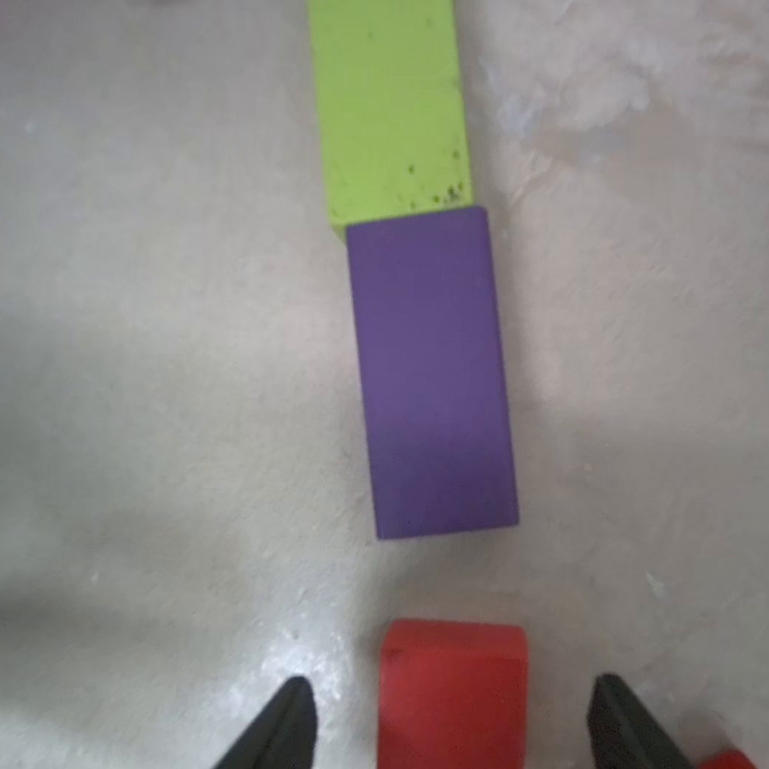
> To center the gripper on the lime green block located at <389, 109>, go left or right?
left
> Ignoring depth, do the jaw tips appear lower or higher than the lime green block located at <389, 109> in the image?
lower
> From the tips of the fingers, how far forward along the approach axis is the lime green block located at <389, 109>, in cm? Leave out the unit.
5.4
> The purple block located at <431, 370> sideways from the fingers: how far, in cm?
left 0.5
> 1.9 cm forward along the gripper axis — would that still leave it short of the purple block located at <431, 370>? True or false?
true
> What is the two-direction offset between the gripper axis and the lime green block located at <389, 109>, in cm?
left 1.4; up 9.8
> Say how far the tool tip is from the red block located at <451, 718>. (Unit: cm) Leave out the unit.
0.5
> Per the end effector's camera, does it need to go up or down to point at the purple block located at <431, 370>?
up
